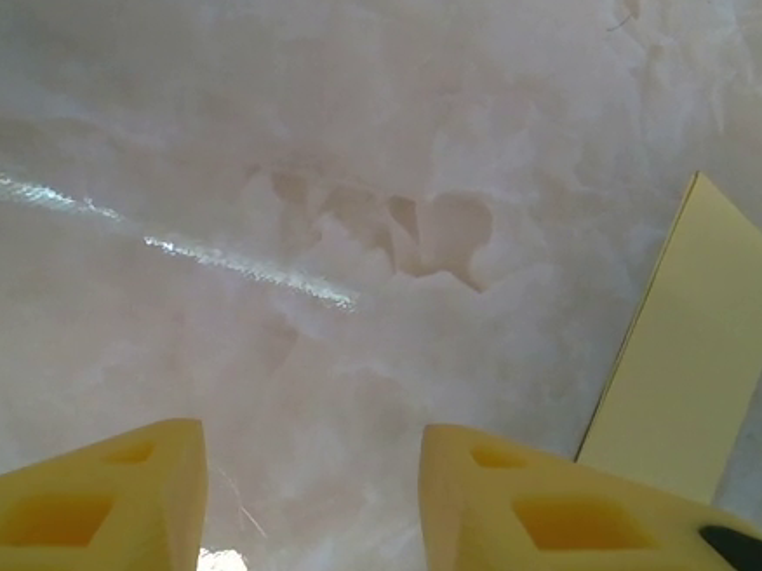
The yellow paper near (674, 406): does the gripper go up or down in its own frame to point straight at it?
Down
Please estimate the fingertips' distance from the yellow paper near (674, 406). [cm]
Approximately 23 cm
